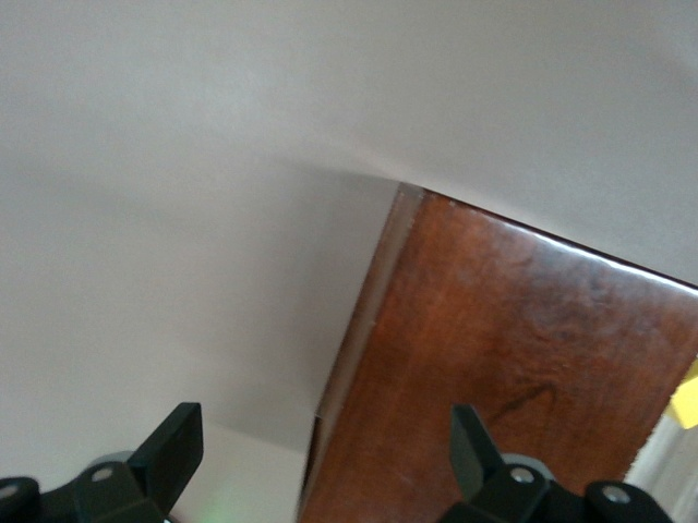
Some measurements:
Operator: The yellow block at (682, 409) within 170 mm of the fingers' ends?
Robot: no
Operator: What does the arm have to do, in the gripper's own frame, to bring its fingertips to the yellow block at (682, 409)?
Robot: 322 mm to the right; 93 mm down; 225 mm forward
